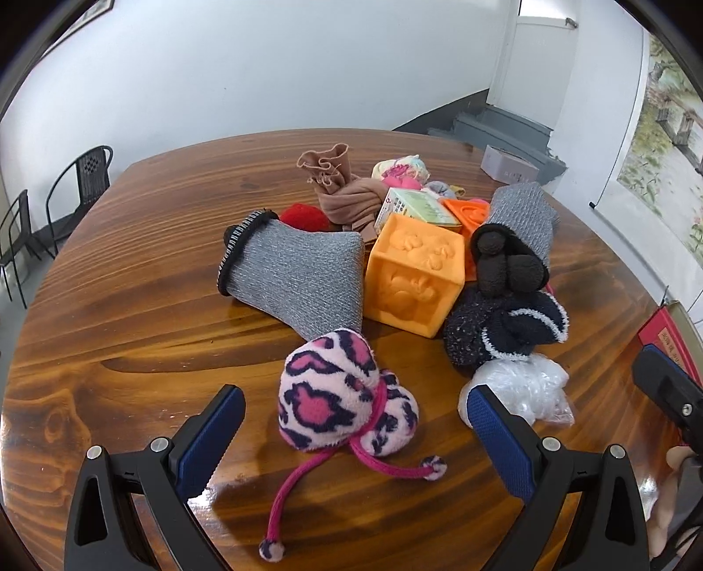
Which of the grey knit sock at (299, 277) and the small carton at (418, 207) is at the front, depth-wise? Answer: the grey knit sock
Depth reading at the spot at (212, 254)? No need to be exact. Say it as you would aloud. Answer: twenty-one centimetres
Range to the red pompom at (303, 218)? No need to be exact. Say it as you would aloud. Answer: twenty centimetres
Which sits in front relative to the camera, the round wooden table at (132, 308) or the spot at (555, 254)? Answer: the round wooden table at (132, 308)
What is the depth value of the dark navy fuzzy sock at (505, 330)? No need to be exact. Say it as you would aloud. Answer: thirteen centimetres
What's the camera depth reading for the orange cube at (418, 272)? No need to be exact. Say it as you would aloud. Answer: fourteen centimetres
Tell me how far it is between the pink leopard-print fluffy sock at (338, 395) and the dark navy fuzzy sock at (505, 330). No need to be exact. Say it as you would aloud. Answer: ten centimetres
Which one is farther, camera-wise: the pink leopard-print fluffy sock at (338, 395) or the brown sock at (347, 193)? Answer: the brown sock
